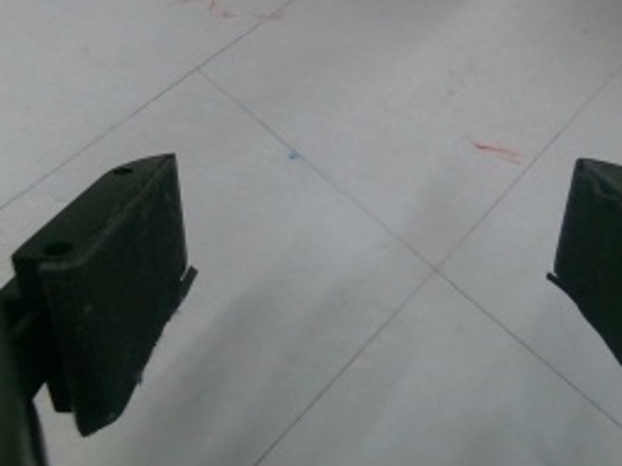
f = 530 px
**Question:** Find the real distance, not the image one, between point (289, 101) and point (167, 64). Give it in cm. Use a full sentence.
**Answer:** The distance of point (289, 101) from point (167, 64) is about 3.9cm.

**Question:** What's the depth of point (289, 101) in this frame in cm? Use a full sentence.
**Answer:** Point (289, 101) lies at roughly 15.7cm from the camera.

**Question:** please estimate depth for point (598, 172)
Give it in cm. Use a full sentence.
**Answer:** The scene depth at point (598, 172) is 8.5cm.

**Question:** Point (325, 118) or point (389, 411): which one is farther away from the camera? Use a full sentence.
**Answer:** Comparing how far point (325, 118) and point (389, 411) are from the camera, the farther is point (325, 118).

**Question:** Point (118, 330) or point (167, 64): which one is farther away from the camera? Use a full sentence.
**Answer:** Checking point (118, 330) against point (167, 64), the farther from the camera turns out to be point (167, 64).

